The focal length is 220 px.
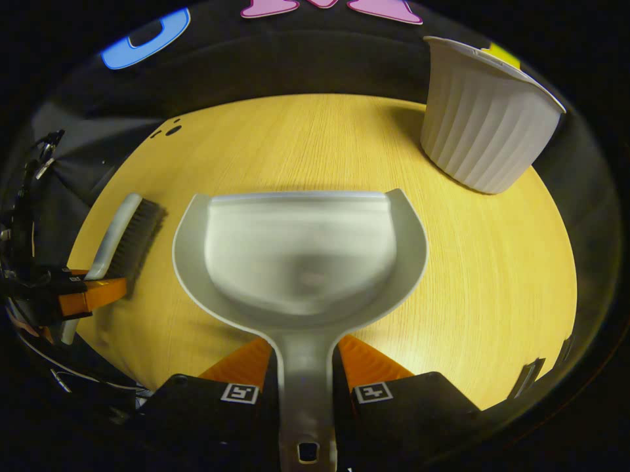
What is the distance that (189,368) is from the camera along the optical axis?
0.14 meters

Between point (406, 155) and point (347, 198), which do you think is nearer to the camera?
point (347, 198)

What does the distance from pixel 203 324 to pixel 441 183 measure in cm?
34.6

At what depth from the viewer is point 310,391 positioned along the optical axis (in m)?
0.08

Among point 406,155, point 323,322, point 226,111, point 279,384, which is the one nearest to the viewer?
point 279,384

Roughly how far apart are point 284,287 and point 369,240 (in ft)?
0.29

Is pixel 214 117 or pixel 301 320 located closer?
pixel 301 320

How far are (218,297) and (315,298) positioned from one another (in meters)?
0.08

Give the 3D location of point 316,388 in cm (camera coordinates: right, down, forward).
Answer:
(0.2, 8.6, 7.9)

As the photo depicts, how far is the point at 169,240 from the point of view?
0.716 feet

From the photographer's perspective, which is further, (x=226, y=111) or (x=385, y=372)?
(x=226, y=111)

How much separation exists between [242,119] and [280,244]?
1.113 feet

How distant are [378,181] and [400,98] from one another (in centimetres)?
38.3

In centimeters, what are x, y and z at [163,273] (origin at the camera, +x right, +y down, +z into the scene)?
(-17.8, 5.0, 19.8)

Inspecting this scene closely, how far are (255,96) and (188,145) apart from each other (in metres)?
0.26

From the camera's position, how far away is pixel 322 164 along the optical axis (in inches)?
10.33

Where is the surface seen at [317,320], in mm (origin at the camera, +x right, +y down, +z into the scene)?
(3, 72, 146)

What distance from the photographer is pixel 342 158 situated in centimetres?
26.7

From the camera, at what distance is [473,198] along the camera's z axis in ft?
0.76

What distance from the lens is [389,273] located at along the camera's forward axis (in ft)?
0.55

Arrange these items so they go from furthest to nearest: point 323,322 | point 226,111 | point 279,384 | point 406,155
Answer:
point 226,111, point 406,155, point 323,322, point 279,384

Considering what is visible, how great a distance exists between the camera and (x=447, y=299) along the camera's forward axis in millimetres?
170

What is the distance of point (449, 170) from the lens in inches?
9.46
